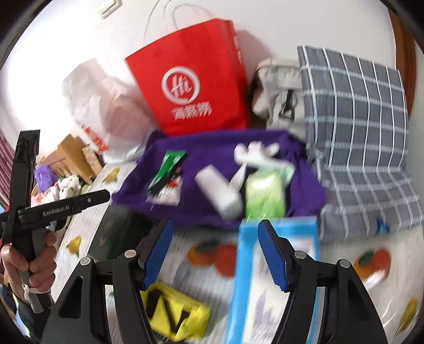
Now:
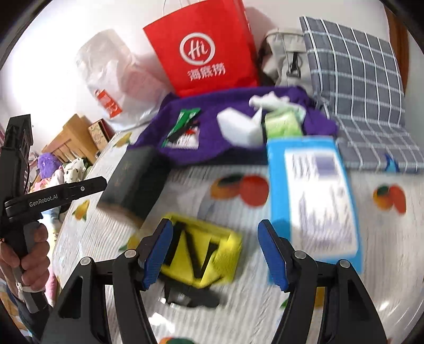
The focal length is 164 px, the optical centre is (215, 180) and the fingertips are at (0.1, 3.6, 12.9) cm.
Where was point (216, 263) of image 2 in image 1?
[187, 327]
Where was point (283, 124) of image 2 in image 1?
[264, 193]
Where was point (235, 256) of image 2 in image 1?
[204, 323]
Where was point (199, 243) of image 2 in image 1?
[174, 307]
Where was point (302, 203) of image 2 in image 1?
[261, 300]
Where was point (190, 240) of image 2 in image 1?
[167, 303]
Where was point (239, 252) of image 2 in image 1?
[207, 320]
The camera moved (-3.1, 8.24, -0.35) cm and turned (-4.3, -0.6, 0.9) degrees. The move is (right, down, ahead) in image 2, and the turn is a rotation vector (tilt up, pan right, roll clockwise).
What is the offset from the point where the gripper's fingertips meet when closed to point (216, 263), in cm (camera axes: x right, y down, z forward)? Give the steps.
Match in image 1: (187, 327)
Lens distortion: too large to triangulate
Depth ≈ 14.8 cm
Right of the camera ≈ 0.1 cm
Down from the camera ≈ 8.3 cm
From the fingertips = (right, down, depth) - fingertips = (0.1, 8.3, 14.8) - (0.1, 3.6, 12.9) = (0.0, 4.7, 1.9) cm
Between the fingers? no
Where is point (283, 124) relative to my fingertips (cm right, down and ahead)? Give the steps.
Match in image 1: (264, 193)
Lens distortion: too large to triangulate
Depth ≈ 21.8 cm
Right of the camera ≈ 10.0 cm
Down from the camera ≈ -8.2 cm
From the fingertips = (right, down, depth) - fingertips = (10.0, -8.2, 21.8) - (0.1, 3.6, 12.9) = (9.9, -11.8, 8.9) cm
Between the fingers? no
